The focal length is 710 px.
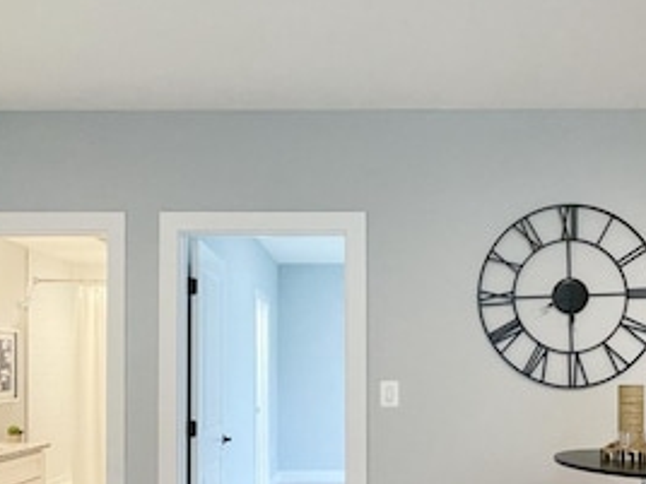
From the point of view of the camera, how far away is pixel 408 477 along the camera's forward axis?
10.0 ft

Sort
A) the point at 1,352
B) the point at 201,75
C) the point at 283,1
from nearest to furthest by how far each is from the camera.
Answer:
1. the point at 283,1
2. the point at 201,75
3. the point at 1,352

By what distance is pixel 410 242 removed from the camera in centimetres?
326

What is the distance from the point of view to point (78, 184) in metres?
3.36

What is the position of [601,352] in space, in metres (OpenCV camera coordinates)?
(1.26, 0.51, 3.11)

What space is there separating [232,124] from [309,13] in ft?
3.29

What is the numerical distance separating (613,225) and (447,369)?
1.00 m

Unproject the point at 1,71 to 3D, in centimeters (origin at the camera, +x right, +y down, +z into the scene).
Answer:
(-125, -64, 296)

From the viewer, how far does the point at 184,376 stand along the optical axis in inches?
129

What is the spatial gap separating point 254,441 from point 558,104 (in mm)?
3999

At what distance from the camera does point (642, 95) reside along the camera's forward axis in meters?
3.13

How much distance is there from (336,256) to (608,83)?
477cm

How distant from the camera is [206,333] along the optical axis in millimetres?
3595

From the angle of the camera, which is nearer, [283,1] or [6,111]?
[283,1]

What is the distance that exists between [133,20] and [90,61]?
1.35 ft

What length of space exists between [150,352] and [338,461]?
5148 mm

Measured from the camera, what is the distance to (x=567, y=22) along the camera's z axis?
98.9 inches

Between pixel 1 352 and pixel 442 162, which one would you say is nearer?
pixel 442 162

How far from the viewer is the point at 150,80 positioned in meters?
3.04

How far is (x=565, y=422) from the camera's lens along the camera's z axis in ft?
10.1

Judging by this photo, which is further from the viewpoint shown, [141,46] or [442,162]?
[442,162]

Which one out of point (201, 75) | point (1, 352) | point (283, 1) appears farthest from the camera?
point (1, 352)

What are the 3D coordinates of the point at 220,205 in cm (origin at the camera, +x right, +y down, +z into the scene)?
(-46, -14, 332)
